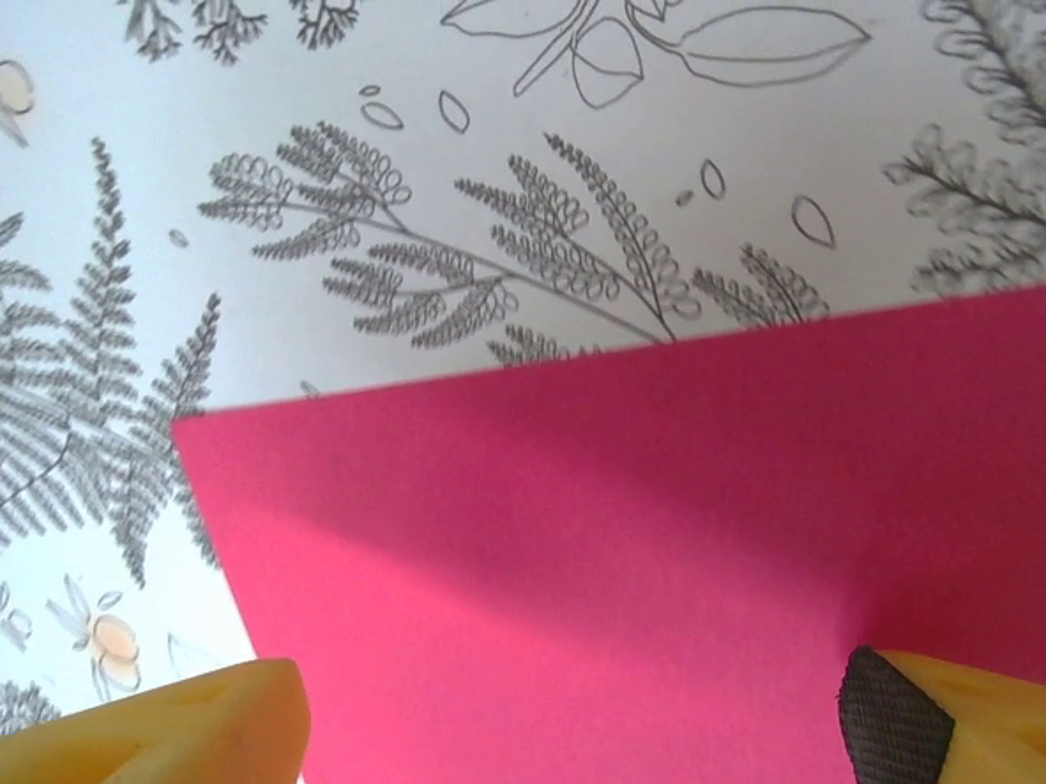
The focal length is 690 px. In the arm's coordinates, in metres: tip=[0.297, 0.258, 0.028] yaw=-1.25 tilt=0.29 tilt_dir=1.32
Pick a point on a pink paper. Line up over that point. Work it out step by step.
Pink paper: pixel (571, 595)
Spot straight below the gripper: (602, 623)
Offset right in the image ~ -0.005 m
Offset up in the image ~ 0.004 m
Image right, in the arm's axes = (cos(yaw), sin(yaw)) = (cos(-1.25), sin(-1.25)) = (0.315, -0.949)
Image up, in the arm's axes = (-sin(yaw), cos(yaw)) = (0.949, 0.315)
Move = offset right * image right + offset up * image up = -0.005 * (0.315, -0.949) + 0.004 * (0.949, 0.315) = (0.002, 0.006) m
New position = tip + move = (0.297, 0.258) + (0.002, 0.006) = (0.299, 0.264) m
Distance to move = sqrt(0.002**2 + 0.006**2) = 0.006 m
Already lined up (within 0.02 m)? 0.006 < 0.02, so yes
